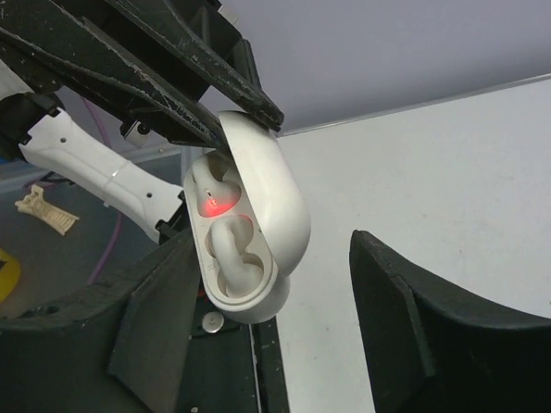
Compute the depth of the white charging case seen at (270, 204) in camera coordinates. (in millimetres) 105 millimetres
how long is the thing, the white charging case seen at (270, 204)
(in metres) 0.065 metres
